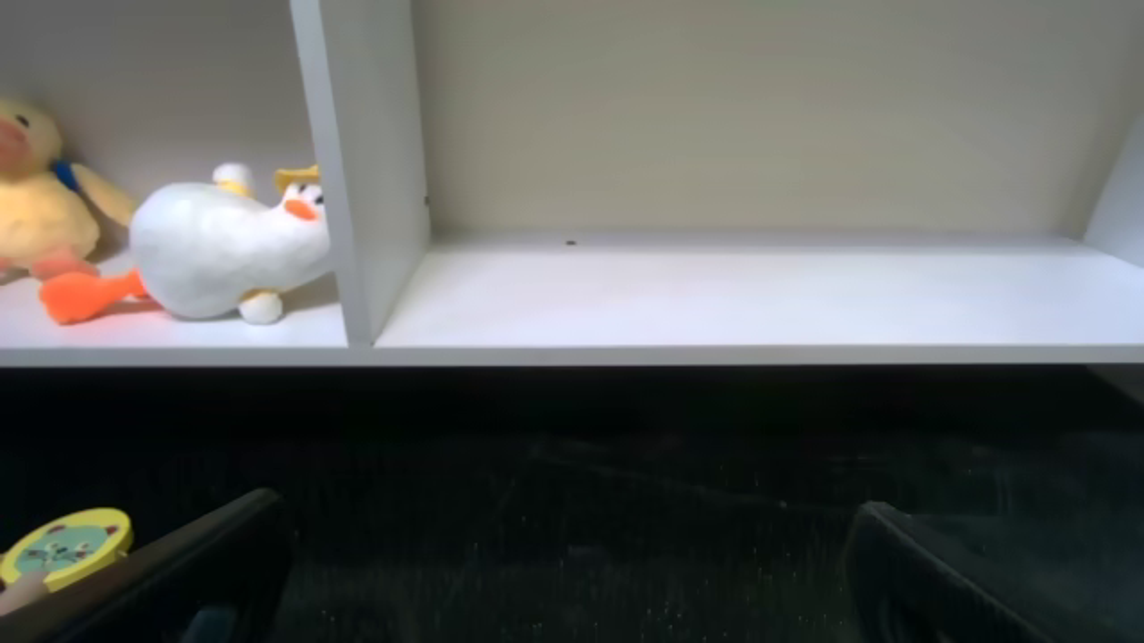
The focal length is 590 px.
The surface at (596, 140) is 7.1 centimetres above the shelf.
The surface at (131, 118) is 9.1 centimetres above the shelf.
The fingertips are 8.5 centimetres off the shelf.
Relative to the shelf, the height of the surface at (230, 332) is 0.0 centimetres.
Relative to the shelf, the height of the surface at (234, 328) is 0.0 centimetres.
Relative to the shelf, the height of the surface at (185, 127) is 8.4 centimetres.
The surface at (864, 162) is 5.6 centimetres above the shelf.
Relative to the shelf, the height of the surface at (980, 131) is 8.1 centimetres.
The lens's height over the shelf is 15.9 centimetres.
